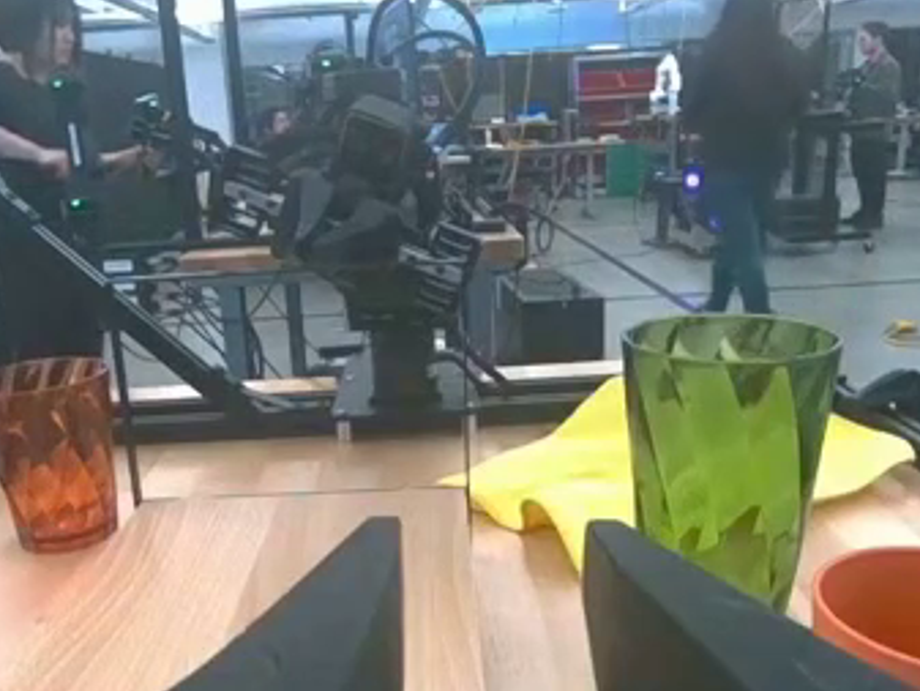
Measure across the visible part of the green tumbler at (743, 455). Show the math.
True span ≈ 8.3 cm
Edge pixels: (629, 431), (815, 471)
Span in pixels = sqrt((815 - 629)^2 + (471 - 431)^2) = 190 px
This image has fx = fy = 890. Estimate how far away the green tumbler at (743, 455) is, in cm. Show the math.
Depth = focal length * true span / span in pixels = 890 * 8.3 / 190 = 38.9 cm
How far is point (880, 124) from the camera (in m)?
4.30
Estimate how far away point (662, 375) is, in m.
0.38
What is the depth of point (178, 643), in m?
0.46
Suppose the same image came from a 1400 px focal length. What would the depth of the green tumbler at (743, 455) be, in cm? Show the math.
Depth = focal length * true span / span in pixels = 1400 * 8.3 / 190 = 61.2 cm
